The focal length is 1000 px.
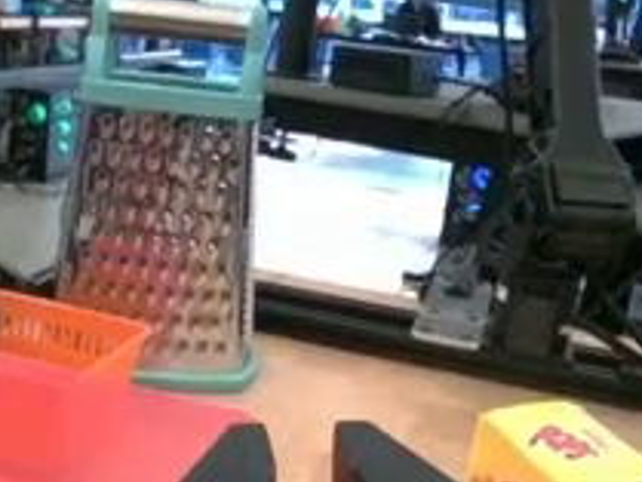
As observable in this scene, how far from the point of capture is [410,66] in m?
1.24

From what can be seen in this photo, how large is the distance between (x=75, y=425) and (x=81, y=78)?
0.24m

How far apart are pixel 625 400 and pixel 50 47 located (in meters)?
4.43

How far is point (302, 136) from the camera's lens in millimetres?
1265

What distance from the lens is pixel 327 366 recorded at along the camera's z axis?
0.71m

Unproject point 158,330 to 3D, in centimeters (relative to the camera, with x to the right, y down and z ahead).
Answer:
(-10.7, 5.8, 63.9)

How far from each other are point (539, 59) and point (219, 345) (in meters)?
0.30

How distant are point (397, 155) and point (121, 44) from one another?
0.60 metres

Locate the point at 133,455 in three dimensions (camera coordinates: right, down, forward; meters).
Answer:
(-0.092, 0.105, 0.473)

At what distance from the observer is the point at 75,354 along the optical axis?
0.58 m

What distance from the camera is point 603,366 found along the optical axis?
0.74 meters

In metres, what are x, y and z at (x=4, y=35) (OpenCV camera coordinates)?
(-1.457, -0.944, 4.466)

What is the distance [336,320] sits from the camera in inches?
29.84

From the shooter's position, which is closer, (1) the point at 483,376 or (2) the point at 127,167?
(2) the point at 127,167

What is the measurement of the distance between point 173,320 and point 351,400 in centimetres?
12.8

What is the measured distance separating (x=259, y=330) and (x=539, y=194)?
228 millimetres

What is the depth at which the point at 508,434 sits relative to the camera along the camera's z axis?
0.33 meters

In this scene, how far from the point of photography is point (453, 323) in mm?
767

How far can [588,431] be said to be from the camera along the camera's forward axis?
32.7 centimetres
